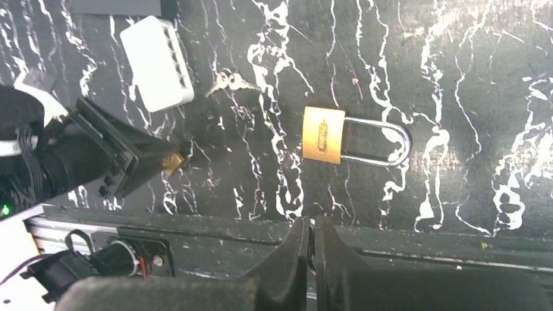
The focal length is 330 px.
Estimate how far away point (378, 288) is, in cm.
3.4
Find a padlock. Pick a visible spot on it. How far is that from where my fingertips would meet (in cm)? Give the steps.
Where the fingertips would meet: at (300, 219), depth: about 14.9 cm
Padlock: at (325, 120), depth: about 34.5 cm
Forward = object depth - fingertip depth = 34.5 - 14.9 = 19.6 cm
Right of the fingertips: about 1.6 cm
Down from the fingertips: about -8.0 cm
Total distance = sqrt(forward^2 + right^2 + down^2) = sqrt(19.6^2 + 1.6^2 + (-8.0)^2) = 21.2 cm
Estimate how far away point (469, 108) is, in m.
0.300
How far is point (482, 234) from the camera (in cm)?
32.7
